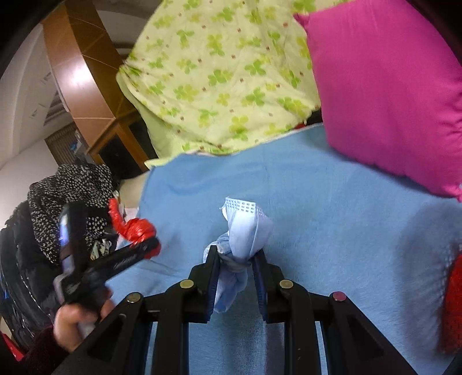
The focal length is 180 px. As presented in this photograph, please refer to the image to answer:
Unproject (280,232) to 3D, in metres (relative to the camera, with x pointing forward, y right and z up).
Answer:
(0.287, 0.077, -0.048)

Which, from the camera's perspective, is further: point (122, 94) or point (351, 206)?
point (122, 94)

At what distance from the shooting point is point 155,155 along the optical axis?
1047 millimetres

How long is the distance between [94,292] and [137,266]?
29.1 centimetres

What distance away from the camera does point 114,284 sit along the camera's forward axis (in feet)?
1.242

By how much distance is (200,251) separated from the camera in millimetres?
336

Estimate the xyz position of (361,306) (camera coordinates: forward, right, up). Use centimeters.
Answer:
(14.1, 15.0, -12.1)

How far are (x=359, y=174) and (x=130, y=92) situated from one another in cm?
120.8

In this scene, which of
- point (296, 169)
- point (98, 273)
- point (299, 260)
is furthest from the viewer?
point (296, 169)

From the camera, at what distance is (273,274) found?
0.087 m

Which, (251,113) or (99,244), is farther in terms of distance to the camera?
(251,113)

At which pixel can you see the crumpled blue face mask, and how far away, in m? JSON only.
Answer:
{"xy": [245, 231], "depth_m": 0.108}

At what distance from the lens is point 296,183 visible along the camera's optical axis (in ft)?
1.195

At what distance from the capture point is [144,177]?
0.829m

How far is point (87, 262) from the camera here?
5.53 inches

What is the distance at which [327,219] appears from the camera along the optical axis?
10.27 inches

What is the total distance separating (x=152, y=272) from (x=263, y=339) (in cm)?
29.0

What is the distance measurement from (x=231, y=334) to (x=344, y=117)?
412 millimetres
